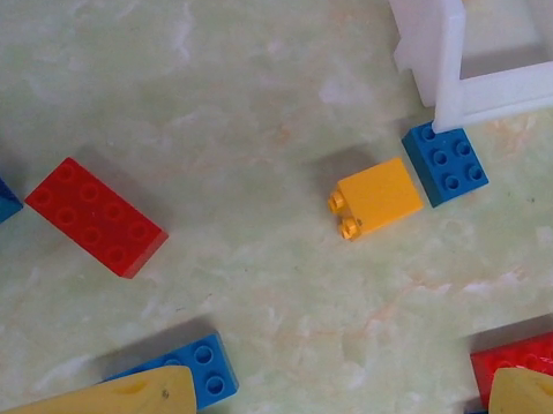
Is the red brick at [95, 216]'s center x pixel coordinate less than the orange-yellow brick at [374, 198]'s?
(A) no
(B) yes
(B)
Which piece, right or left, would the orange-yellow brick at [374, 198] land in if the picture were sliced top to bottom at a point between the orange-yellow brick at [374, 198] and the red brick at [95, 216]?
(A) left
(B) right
(B)
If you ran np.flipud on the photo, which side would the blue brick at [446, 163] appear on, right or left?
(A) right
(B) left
(A)
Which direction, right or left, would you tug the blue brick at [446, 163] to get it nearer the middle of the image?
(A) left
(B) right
(A)
